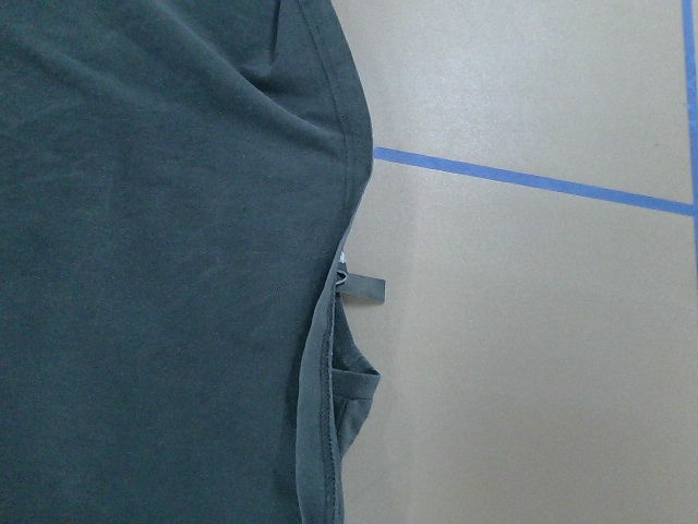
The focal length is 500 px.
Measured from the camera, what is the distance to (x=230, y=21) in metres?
0.387

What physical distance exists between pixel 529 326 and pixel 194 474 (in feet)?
0.776

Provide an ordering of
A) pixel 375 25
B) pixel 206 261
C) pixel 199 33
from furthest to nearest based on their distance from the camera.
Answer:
pixel 375 25 > pixel 199 33 > pixel 206 261

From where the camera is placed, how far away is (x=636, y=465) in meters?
0.330

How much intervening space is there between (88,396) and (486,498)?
0.253m

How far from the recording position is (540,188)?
38.0 cm

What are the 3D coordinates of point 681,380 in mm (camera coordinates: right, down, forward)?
(230, 83, 349)

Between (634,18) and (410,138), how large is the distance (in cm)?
24.0

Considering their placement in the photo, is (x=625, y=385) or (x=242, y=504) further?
(x=625, y=385)

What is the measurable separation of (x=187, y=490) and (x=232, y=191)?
0.191 m

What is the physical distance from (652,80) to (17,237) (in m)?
0.496

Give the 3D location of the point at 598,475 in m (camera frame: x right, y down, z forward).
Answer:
(0.161, 0.140, 0.327)

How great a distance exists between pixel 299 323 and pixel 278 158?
118mm

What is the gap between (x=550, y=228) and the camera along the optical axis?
0.372 meters

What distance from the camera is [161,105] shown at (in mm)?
358

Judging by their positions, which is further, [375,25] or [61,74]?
[375,25]

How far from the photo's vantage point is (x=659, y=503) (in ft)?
1.066

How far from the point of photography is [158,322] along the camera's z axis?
32.1 centimetres

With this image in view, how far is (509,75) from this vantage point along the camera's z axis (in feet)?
1.333

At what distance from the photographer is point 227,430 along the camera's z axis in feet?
1.011

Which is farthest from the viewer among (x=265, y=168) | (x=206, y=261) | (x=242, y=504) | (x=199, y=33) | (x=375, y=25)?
(x=375, y=25)

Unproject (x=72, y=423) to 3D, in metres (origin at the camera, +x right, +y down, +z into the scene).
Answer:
(-0.166, 0.097, 0.301)
